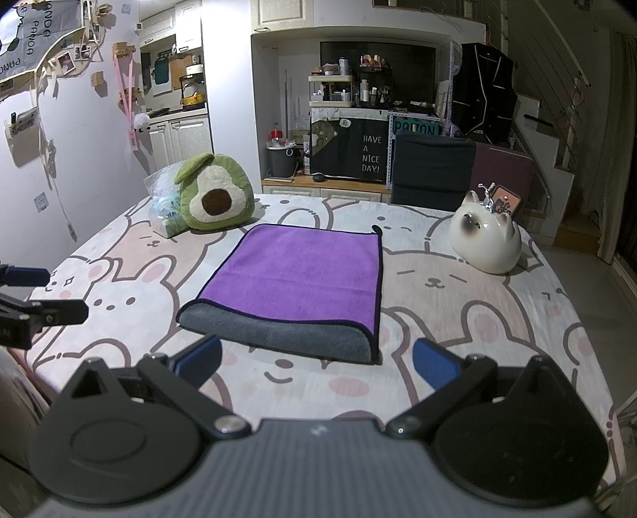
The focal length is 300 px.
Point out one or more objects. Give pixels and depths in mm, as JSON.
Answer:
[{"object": "towel", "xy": [302, 275], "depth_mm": 512}]

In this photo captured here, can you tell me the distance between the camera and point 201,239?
25.01 inches

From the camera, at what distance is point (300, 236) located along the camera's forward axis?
0.619m

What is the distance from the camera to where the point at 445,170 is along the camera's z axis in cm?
121.2

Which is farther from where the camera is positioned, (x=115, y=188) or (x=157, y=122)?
(x=157, y=122)

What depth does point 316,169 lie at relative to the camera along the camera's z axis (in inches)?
91.59

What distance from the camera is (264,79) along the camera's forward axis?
79.76 inches

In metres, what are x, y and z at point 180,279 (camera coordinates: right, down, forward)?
(-0.259, 0.016, 0.517)

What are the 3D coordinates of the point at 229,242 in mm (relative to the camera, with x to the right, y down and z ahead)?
(-193, -61, 621)

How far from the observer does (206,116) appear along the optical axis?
213.3cm

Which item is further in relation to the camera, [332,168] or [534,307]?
[332,168]

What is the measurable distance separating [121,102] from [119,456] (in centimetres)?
141.2

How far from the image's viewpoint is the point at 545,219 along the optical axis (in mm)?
1916

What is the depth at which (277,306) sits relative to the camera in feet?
1.485

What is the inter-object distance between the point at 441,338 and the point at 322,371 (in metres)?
0.179

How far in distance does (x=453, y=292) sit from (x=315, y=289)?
0.781ft

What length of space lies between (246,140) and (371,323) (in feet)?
7.218

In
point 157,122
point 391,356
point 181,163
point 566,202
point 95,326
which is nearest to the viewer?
point 391,356
